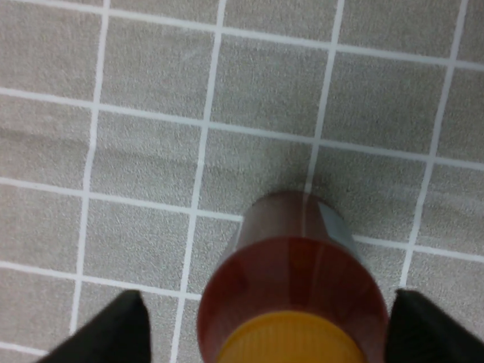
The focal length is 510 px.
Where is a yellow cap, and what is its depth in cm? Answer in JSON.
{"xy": [293, 357], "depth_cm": 8.6}
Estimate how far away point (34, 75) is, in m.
0.232
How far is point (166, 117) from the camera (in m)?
0.230
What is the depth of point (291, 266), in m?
0.121
